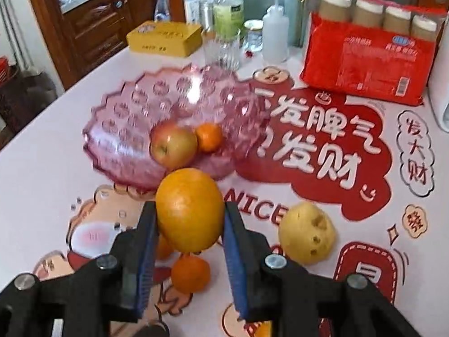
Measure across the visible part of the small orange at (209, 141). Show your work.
Actual span ≈ 4.6 cm
Endpoints: (206, 122), (212, 152)
Span in the image = √((212 - 206)² + (152 - 122)²) = 31 px
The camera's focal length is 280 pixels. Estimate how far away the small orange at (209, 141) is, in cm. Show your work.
Distance = focal length × actual span / span in the image = 280 × 4.6 / 31 = 41.5 cm
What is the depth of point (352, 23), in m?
0.40
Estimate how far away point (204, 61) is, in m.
0.64
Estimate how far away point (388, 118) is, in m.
0.44
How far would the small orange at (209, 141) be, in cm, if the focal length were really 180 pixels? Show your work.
Distance = focal length × actual span / span in the image = 180 × 4.6 / 31 = 26.7 cm
